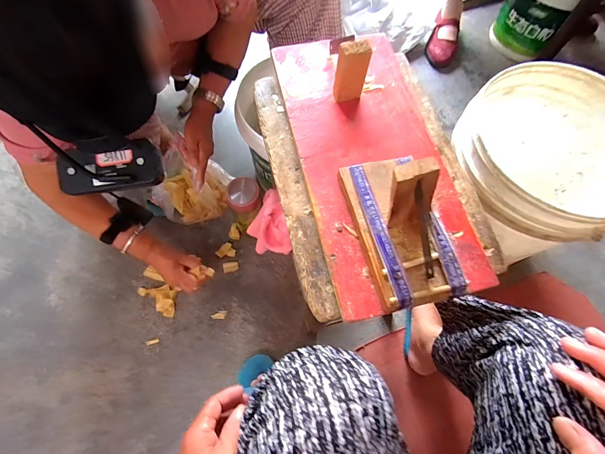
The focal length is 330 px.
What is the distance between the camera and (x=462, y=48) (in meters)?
1.080

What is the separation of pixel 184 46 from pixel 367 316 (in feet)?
1.942

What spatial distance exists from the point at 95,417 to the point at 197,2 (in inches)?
29.89

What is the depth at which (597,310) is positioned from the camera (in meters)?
0.766

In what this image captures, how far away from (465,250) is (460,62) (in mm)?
951

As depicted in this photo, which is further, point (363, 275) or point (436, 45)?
point (436, 45)

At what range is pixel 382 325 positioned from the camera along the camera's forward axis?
2.482ft

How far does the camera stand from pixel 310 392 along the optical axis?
0.856 ft

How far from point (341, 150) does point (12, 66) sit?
0.305 metres

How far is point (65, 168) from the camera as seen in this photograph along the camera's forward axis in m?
0.350

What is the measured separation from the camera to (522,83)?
0.614 metres

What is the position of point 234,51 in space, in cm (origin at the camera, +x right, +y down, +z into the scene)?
(-12.7, -33.0, 62.8)

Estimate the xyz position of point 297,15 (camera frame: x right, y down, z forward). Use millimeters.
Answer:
(-10, -430, 679)

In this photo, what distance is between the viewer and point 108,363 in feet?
2.301

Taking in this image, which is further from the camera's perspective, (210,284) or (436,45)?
(436,45)

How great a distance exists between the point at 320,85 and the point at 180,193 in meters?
0.482

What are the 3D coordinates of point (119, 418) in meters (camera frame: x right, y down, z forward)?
(-0.360, 0.376, 0.658)

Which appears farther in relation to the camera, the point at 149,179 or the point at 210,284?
the point at 210,284

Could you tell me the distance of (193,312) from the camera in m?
0.756

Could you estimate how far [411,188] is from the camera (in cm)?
30.4

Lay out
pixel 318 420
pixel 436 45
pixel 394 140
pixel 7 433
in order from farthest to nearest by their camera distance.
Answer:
1. pixel 436 45
2. pixel 7 433
3. pixel 394 140
4. pixel 318 420

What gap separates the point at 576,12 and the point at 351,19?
0.582m

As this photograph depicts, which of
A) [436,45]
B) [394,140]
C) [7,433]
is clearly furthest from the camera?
[436,45]
